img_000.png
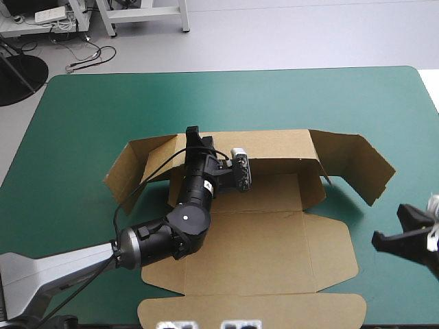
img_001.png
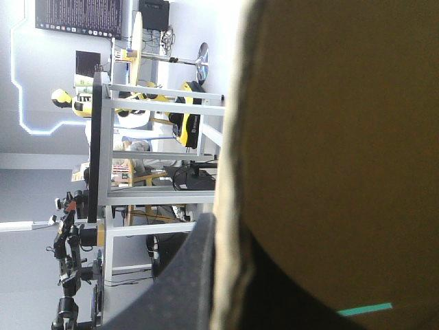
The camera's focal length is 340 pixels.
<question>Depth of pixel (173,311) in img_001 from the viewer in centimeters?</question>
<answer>6.3</answer>
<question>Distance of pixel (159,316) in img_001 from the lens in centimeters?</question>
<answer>6.2</answer>
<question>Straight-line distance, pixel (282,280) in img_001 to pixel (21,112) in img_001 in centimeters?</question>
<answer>584.4</answer>
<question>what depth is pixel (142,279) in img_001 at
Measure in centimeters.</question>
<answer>344.6</answer>
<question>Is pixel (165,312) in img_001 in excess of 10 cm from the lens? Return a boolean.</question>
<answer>False</answer>
